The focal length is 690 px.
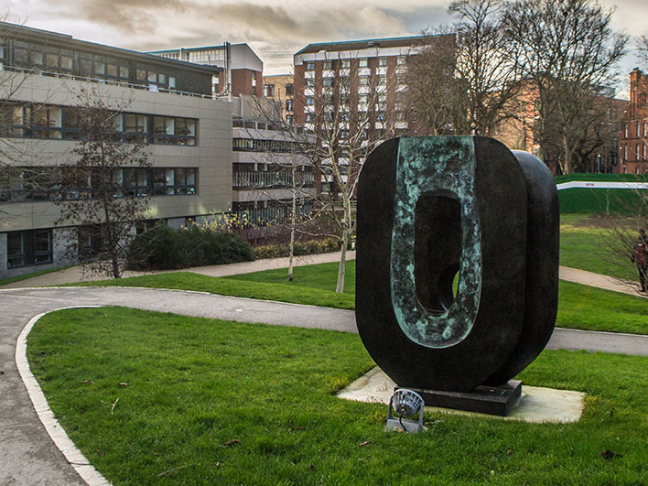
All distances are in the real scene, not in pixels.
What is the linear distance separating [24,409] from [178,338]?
168 inches

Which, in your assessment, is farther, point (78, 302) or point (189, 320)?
point (78, 302)

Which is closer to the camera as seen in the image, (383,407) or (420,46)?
(383,407)

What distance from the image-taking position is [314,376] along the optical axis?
899cm

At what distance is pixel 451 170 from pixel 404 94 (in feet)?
130

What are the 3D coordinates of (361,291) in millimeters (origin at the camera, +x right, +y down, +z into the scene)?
(448, 571, 8078)

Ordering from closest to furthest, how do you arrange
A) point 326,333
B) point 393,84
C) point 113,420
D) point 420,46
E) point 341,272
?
point 113,420 → point 326,333 → point 341,272 → point 393,84 → point 420,46

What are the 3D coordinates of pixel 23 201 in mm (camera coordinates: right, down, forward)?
(-14936, -2046, 34083)

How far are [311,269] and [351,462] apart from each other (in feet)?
82.8

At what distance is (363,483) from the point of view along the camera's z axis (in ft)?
18.3

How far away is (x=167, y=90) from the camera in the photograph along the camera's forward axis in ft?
150

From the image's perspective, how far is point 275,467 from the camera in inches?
234

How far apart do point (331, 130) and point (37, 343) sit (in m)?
14.7

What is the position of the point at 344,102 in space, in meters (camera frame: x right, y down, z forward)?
(0.81, -5.54, 26.95)

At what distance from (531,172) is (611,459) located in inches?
124

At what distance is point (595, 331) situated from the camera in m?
15.1

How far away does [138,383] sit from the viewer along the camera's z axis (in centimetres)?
857

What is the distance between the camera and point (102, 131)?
26.9 meters

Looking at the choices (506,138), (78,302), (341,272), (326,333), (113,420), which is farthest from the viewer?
(506,138)

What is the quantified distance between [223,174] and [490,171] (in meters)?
42.4

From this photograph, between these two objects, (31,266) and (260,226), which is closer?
(31,266)

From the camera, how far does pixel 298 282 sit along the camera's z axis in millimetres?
27236

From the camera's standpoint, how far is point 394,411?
284 inches
